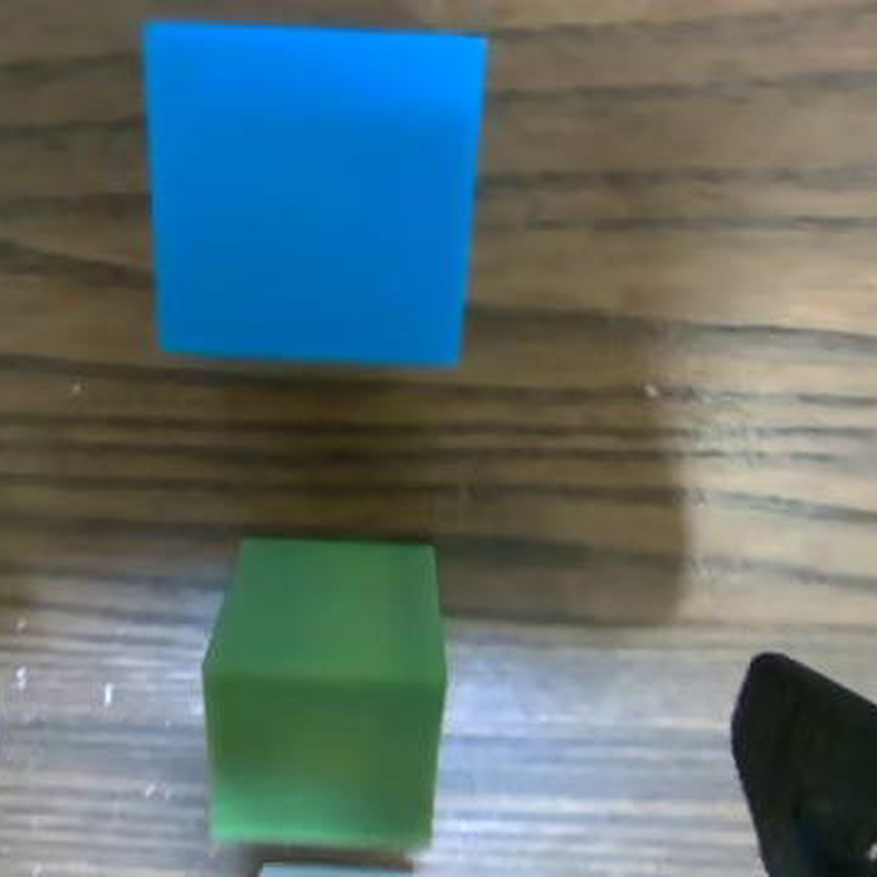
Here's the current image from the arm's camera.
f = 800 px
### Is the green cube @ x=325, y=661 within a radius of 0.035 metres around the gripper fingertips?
Yep.

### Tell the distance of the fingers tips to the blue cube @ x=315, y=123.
6.6 centimetres.

